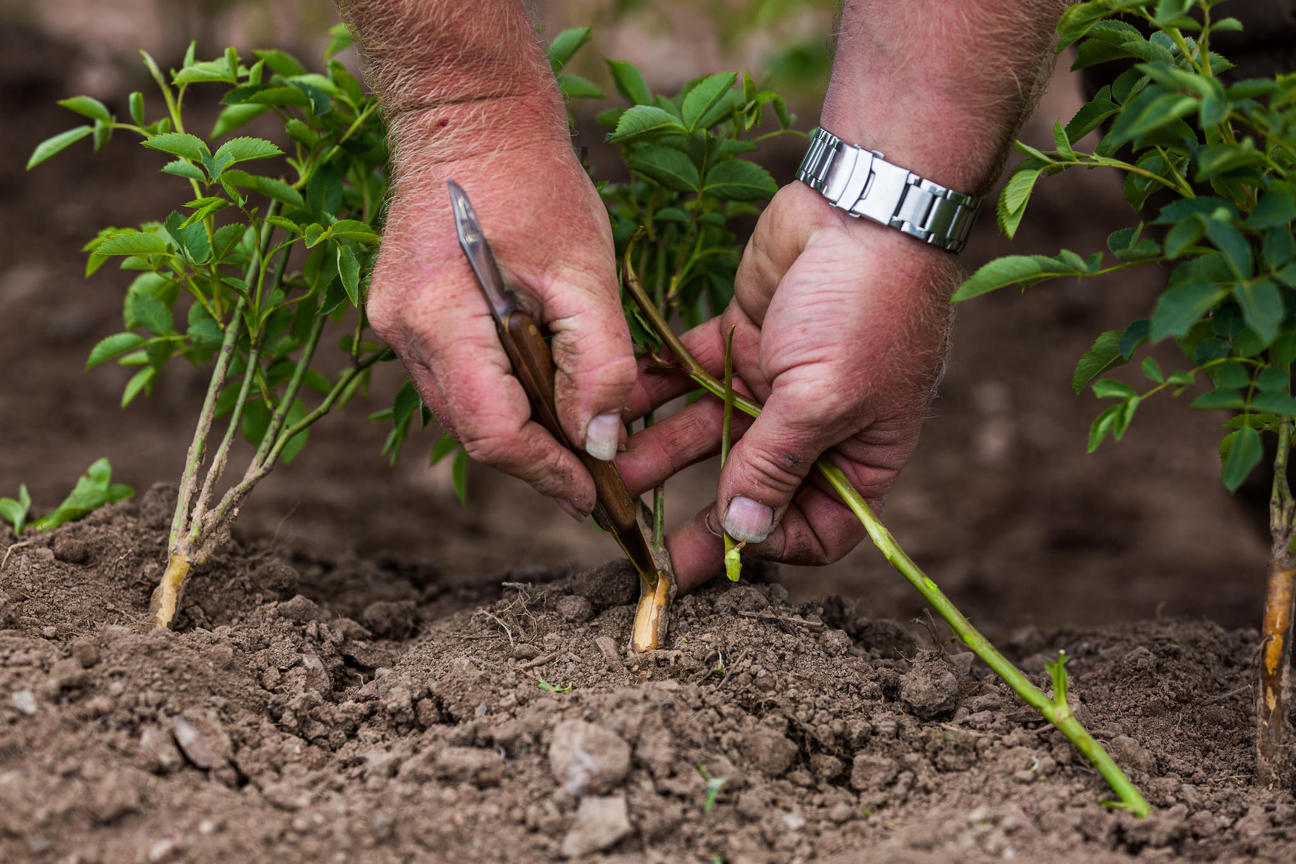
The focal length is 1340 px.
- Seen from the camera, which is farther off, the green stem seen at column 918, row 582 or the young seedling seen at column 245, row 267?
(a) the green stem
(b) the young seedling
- (b)
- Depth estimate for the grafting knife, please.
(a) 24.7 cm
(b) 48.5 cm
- (b)
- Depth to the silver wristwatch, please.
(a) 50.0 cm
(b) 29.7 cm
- (a)
